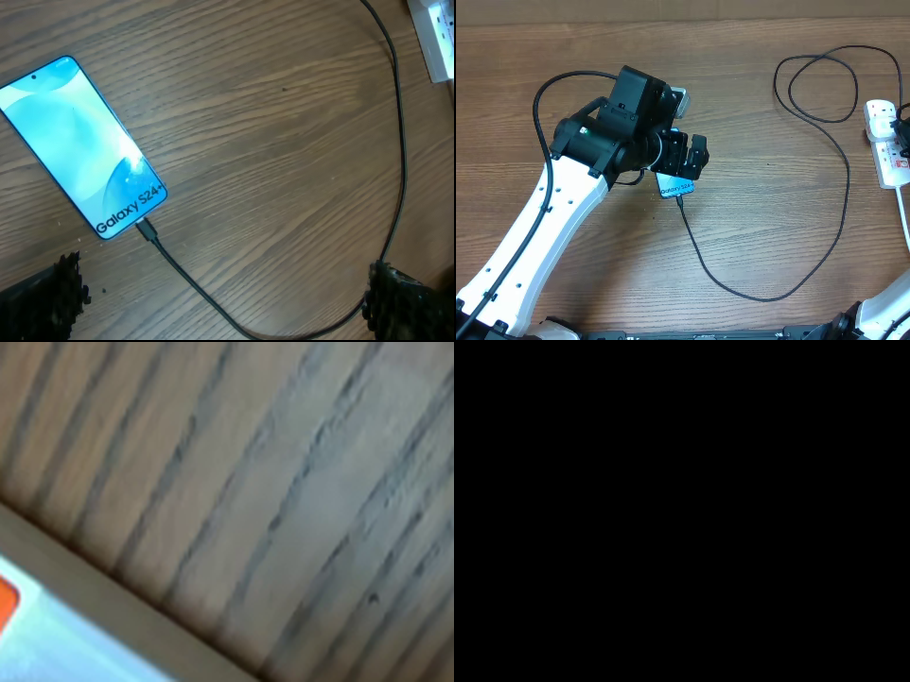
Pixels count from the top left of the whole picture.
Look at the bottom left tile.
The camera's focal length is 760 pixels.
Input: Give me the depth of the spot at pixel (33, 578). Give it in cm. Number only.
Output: 11.5
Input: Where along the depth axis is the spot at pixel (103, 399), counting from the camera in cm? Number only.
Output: 12.8
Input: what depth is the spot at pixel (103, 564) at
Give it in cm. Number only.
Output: 13.0
